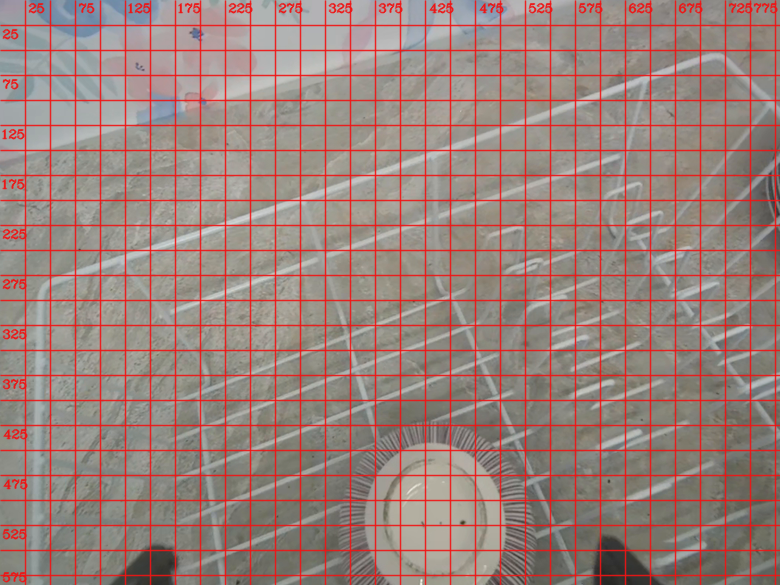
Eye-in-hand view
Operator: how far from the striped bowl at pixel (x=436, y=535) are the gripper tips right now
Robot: 0.161 m
